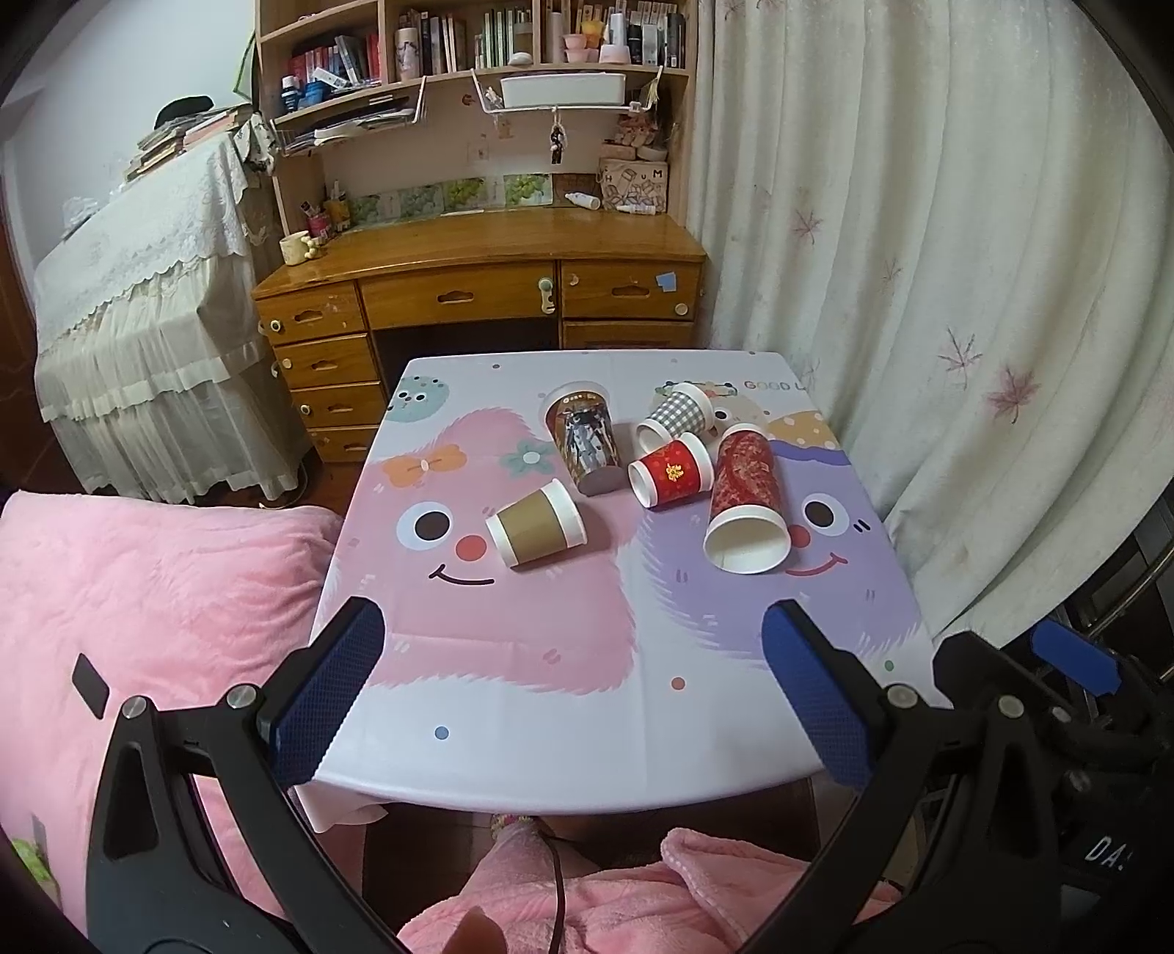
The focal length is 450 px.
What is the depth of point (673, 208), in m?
1.356
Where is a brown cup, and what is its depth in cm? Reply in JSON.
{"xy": [535, 525], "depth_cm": 46.4}
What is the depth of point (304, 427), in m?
1.566
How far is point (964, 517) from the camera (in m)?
0.373
